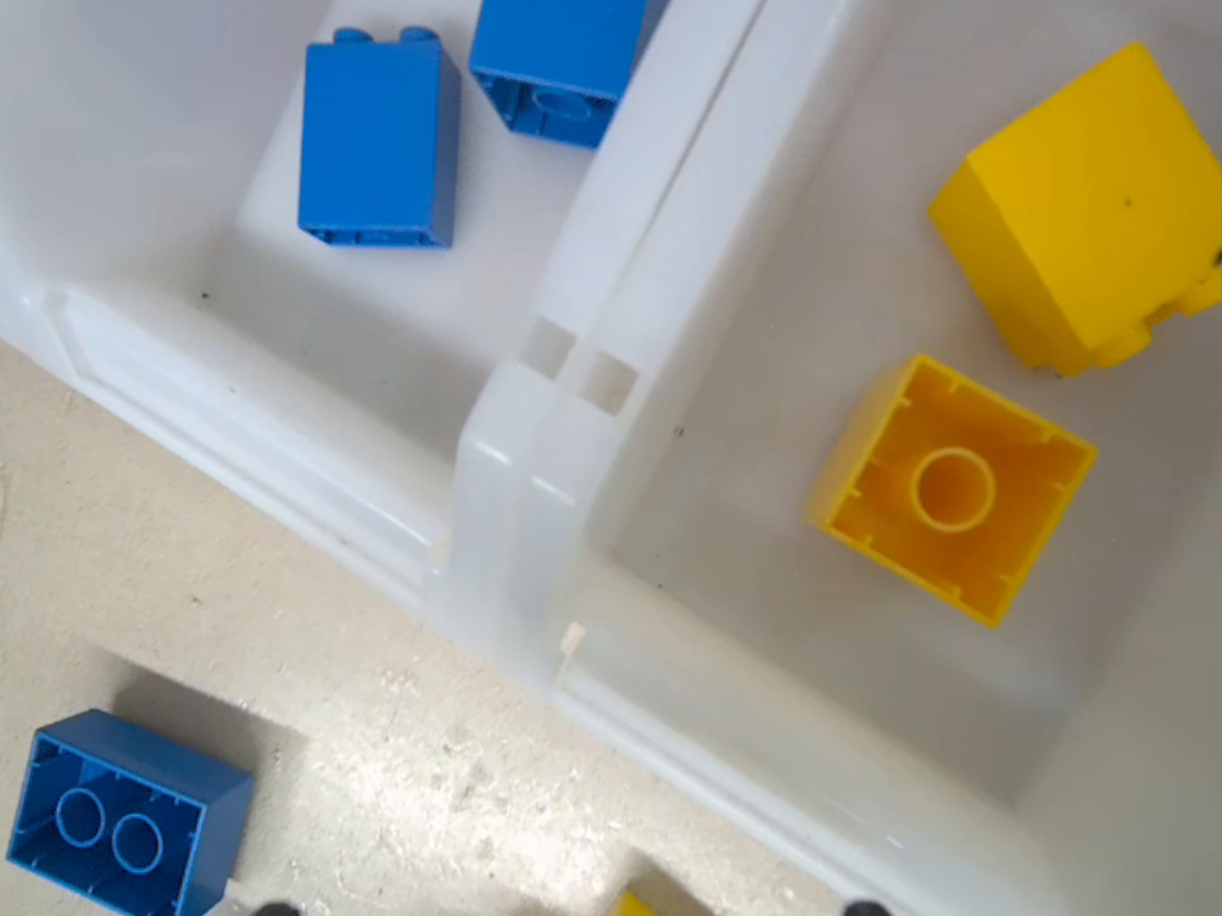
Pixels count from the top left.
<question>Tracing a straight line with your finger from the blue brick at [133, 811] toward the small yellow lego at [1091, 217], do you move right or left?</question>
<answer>Right.</answer>
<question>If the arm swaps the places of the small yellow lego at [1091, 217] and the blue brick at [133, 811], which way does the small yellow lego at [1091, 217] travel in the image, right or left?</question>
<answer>Left.</answer>
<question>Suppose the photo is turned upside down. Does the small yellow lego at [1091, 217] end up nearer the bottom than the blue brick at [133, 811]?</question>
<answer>Yes.</answer>
